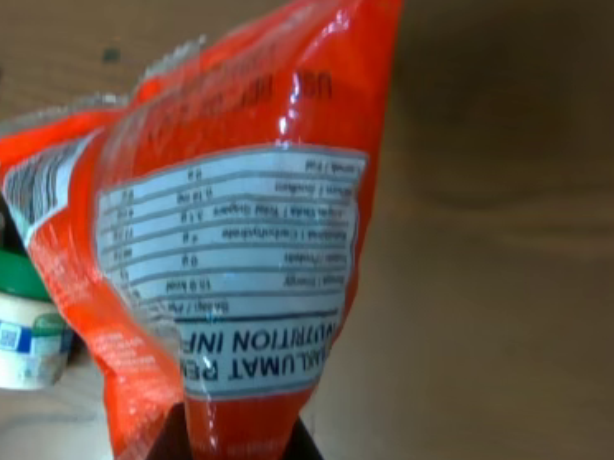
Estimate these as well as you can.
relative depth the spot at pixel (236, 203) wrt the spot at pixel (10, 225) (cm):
-28.5
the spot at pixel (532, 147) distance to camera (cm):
35.4
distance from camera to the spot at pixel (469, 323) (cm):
34.7
